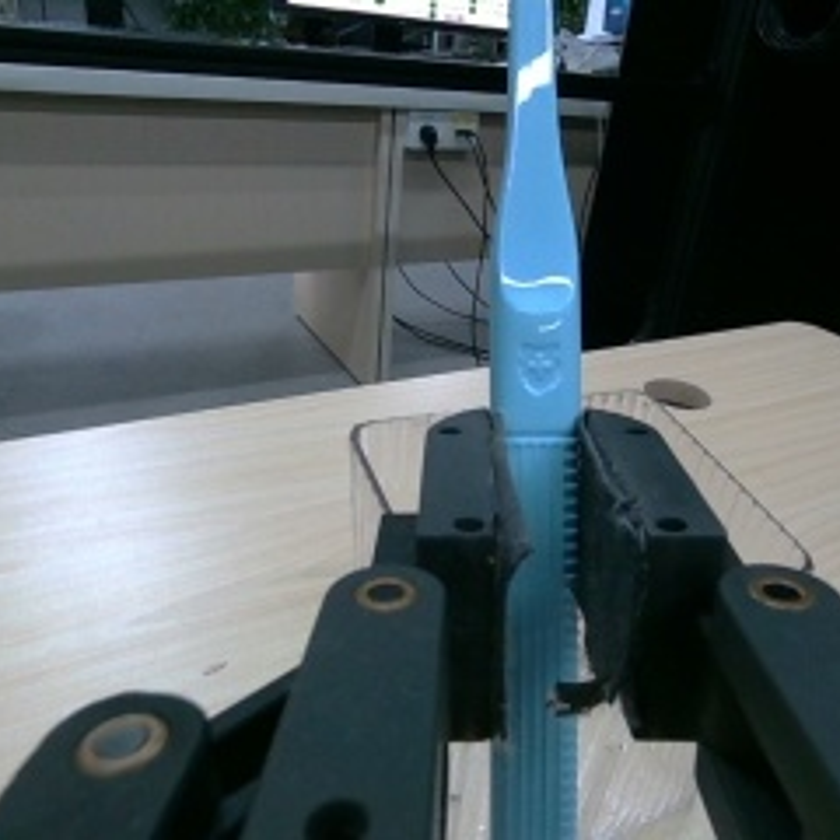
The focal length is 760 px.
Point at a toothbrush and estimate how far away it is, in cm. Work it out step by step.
Location: (533, 313)
Edge pixels: (502, 420), (575, 420)
Span in pixels = 575 - 502 = 73 px
Real span ≈ 1.0 cm
Depth = focal length · real span / span in pixels = 760 · 1.0 / 73 = 10.4 cm
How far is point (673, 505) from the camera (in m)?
0.081
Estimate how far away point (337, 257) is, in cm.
186.2
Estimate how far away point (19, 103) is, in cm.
139.1
